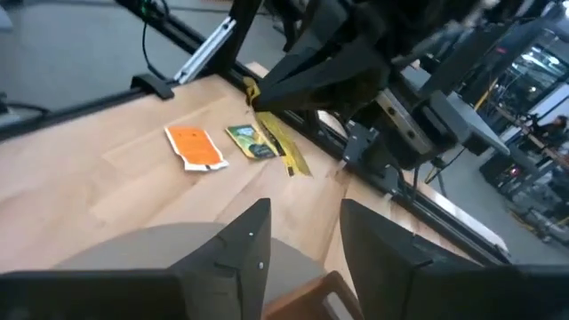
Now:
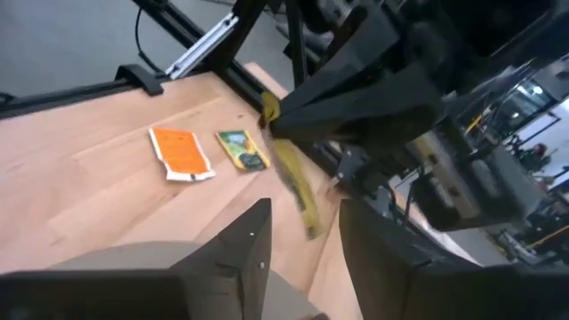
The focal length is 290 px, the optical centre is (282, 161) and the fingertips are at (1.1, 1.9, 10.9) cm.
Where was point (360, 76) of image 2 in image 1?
[321, 54]
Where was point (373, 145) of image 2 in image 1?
[345, 107]
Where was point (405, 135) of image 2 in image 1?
[365, 93]
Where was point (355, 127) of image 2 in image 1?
[327, 95]
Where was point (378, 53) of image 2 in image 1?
[332, 32]
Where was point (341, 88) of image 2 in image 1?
[307, 64]
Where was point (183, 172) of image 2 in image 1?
[199, 164]
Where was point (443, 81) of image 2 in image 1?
[390, 46]
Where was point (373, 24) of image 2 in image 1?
[326, 7]
